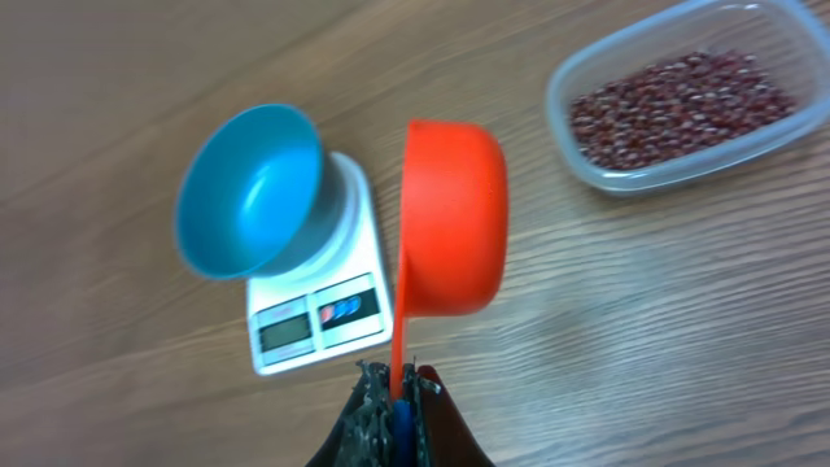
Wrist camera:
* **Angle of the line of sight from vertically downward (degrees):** 31 deg
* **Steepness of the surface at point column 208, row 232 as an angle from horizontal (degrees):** 77 deg
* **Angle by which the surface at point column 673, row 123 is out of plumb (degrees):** 80 deg
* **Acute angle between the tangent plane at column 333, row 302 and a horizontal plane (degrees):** 8 deg
